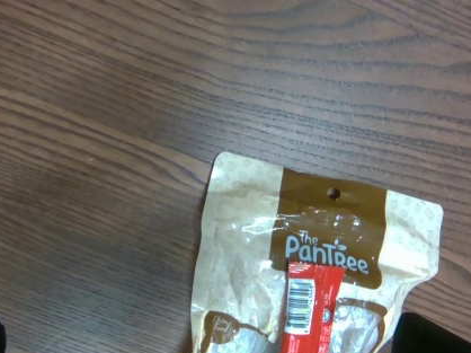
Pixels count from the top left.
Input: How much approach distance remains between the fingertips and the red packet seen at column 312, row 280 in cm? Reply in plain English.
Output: The axial distance from the jaws to the red packet seen at column 312, row 280 is 10.1 centimeters.
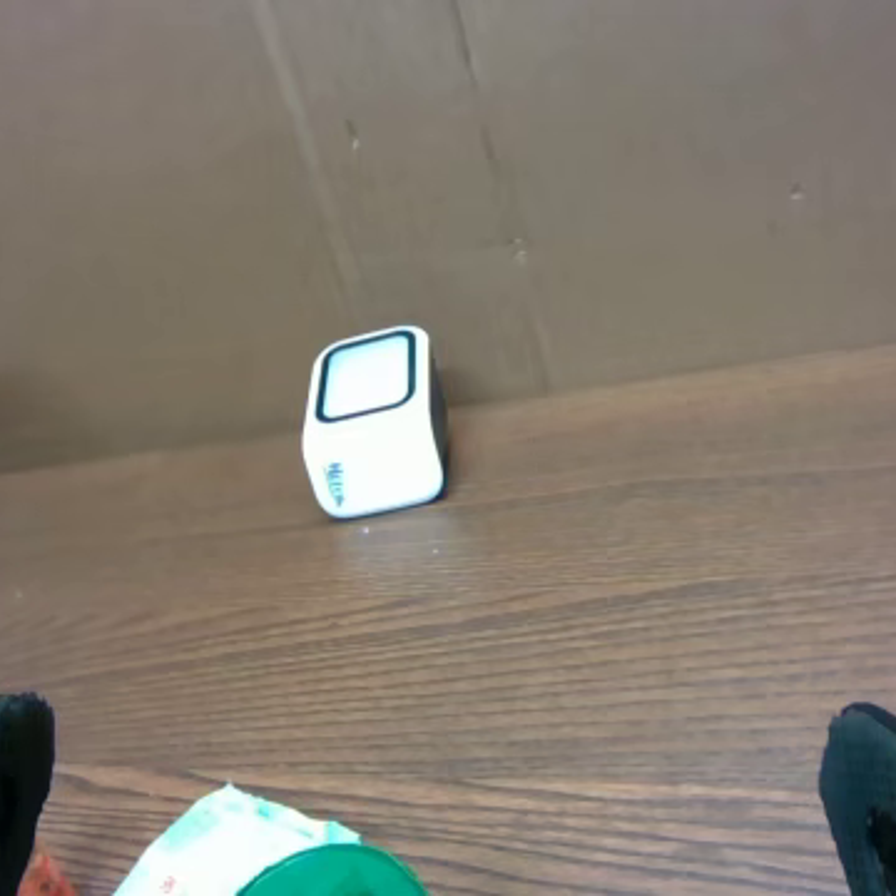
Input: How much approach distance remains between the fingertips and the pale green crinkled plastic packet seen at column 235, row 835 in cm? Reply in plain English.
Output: The axial distance from the jaws to the pale green crinkled plastic packet seen at column 235, row 835 is 13.2 centimeters.
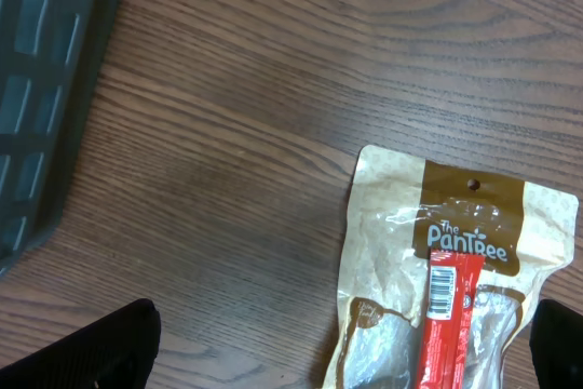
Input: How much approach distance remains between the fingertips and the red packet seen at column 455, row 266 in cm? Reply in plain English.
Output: The axial distance from the jaws to the red packet seen at column 455, row 266 is 10.2 centimeters.
